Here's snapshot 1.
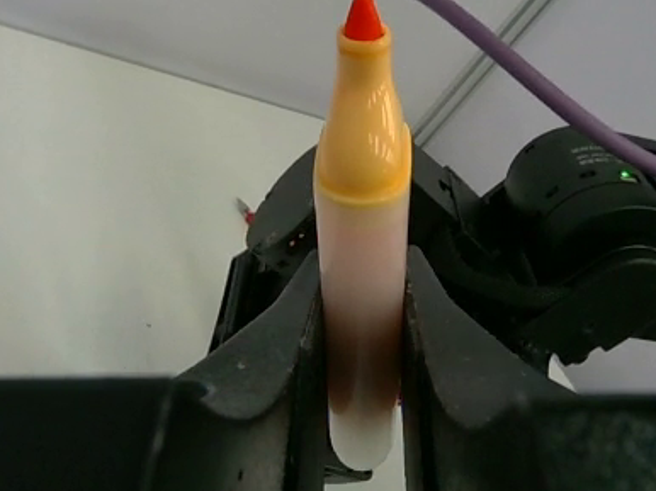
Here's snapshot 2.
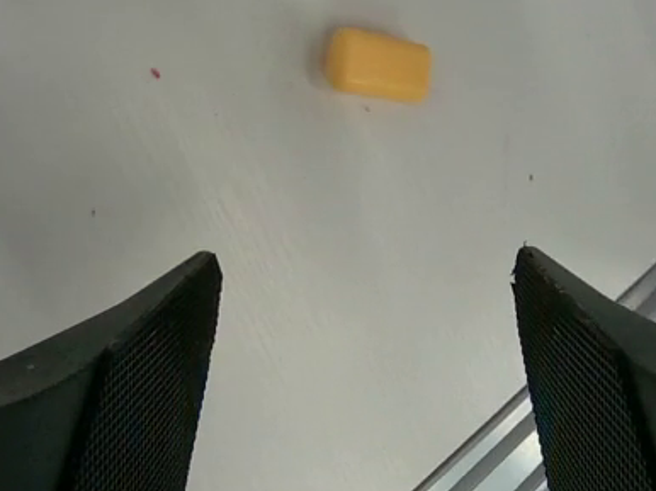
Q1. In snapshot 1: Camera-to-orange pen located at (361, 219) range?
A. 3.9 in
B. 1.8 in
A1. A.

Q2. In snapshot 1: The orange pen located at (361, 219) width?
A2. 0.6 in

